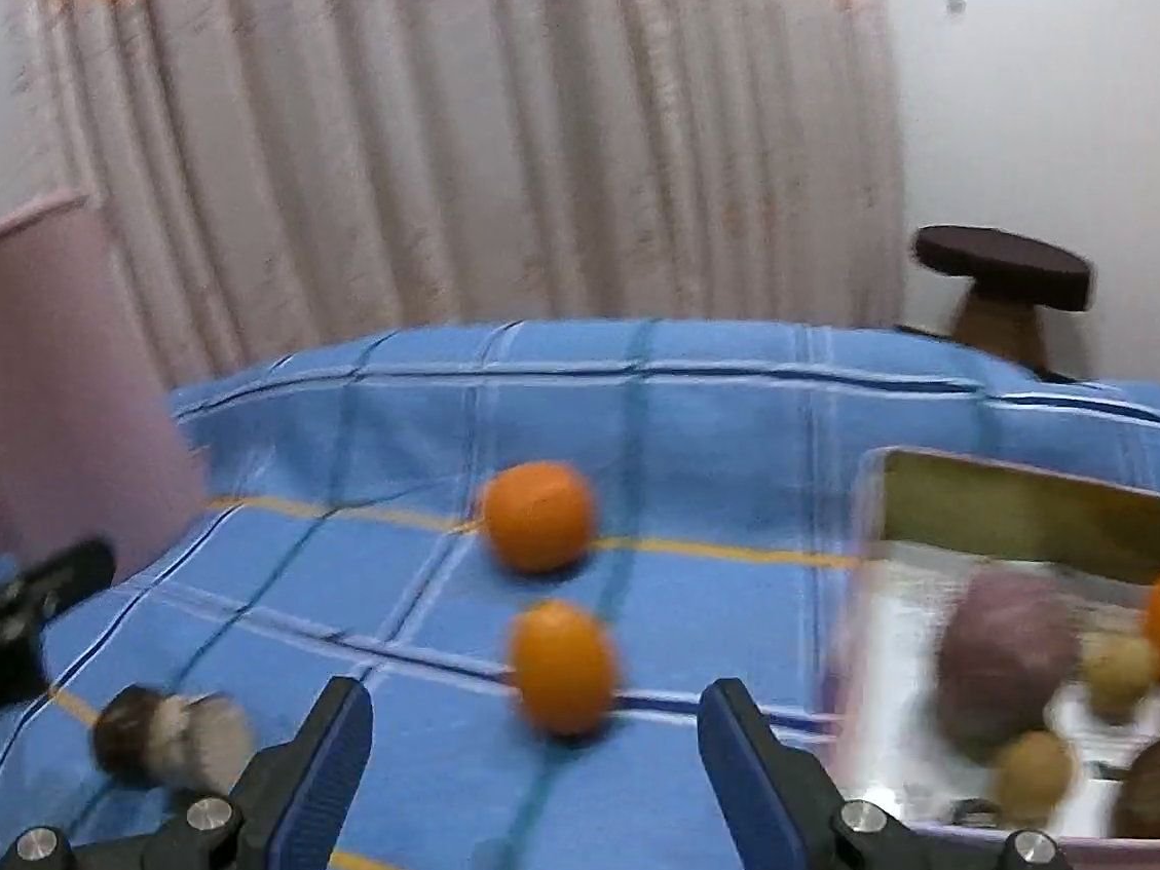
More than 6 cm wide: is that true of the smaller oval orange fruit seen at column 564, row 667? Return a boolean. False
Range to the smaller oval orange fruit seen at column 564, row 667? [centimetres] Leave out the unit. 17.3
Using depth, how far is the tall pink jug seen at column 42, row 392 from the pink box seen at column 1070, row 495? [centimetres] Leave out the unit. 46.0
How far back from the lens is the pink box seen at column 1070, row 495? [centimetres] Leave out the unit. 16.8
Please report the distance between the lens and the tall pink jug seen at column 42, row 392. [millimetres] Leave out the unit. 248
